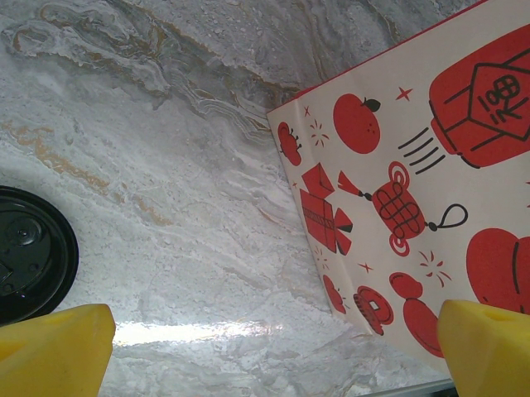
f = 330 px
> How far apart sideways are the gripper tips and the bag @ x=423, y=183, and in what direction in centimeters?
8.0 cm right.
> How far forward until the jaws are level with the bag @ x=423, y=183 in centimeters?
Approximately 9.1 cm.
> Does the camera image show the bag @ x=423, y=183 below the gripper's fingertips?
No.
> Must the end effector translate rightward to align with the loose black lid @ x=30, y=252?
No.
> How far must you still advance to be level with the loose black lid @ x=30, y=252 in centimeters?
Approximately 10.3 cm.
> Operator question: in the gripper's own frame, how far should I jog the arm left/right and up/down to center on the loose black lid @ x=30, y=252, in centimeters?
15.8 cm left and 5.0 cm down.
